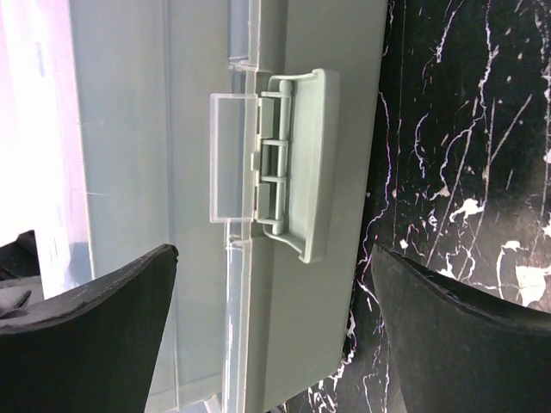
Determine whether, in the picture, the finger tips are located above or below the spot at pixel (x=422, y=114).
Below.
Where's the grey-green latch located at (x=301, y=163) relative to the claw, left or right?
Right.
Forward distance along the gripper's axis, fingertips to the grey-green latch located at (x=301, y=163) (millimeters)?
50 millimeters.
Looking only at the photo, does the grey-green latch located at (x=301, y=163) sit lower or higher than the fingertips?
Higher.
